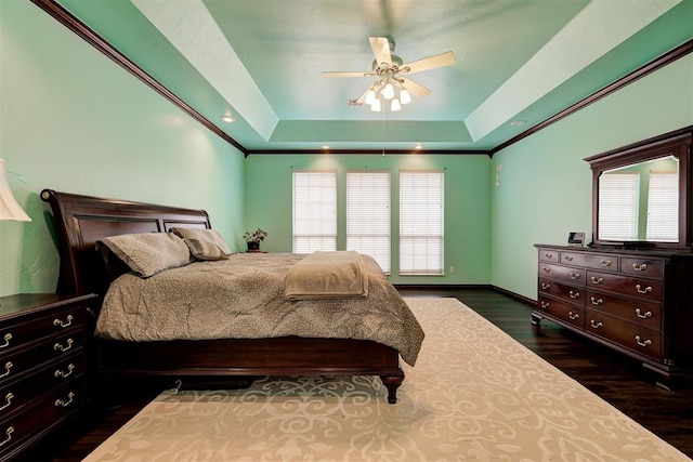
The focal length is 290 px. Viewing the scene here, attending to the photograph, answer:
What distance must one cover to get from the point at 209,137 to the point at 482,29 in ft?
11.8

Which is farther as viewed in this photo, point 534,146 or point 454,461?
point 534,146

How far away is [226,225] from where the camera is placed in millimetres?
4820

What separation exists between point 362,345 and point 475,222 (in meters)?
4.55

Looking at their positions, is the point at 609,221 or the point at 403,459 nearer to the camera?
the point at 403,459

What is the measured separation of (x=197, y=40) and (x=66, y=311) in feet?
7.85

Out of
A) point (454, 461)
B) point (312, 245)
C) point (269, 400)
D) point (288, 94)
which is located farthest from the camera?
point (312, 245)

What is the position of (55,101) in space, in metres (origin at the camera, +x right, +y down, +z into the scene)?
(-2.03, -0.91, 2.03)

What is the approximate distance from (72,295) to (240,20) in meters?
2.50

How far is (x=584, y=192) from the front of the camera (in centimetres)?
354

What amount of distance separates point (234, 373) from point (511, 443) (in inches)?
69.1

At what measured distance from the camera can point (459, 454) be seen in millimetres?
1530

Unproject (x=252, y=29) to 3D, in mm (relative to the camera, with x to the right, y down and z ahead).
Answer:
(-865, -1861, 2680)

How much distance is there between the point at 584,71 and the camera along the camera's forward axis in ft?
9.34

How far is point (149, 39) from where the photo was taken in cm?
236

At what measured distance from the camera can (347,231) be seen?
571 cm

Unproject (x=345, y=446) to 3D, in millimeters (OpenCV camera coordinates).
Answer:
(-3, 1182, 1591)

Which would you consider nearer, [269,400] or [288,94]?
[269,400]

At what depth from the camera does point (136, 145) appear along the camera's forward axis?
2773 mm

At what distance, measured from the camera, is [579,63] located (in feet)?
9.12

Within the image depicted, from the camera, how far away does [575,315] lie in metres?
2.97

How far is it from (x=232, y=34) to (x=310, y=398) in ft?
10.6

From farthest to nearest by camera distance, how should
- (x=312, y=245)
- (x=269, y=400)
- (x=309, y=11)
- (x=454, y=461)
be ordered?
(x=312, y=245), (x=309, y=11), (x=269, y=400), (x=454, y=461)
